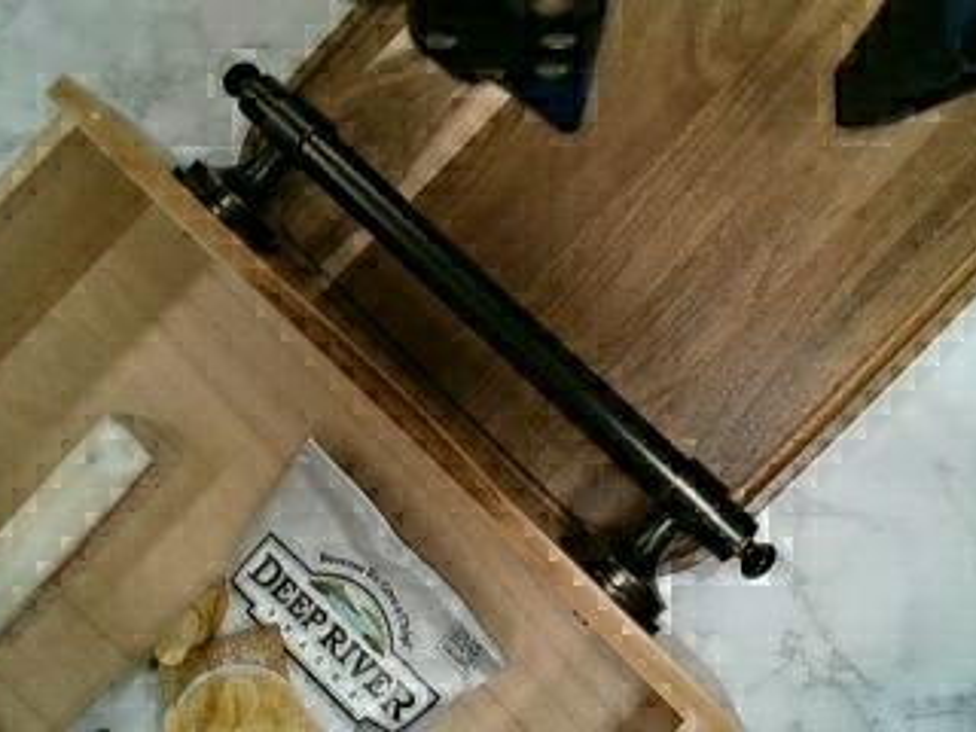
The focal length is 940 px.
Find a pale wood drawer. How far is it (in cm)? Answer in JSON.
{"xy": [50, 352], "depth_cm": 45.2}
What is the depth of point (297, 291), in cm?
37.0
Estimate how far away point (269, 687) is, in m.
0.387
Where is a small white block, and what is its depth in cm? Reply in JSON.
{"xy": [41, 535], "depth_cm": 40.4}
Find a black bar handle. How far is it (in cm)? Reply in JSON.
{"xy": [492, 312], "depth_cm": 38.0}
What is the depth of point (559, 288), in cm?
44.9
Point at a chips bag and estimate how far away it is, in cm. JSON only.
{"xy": [337, 626], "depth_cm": 39.6}
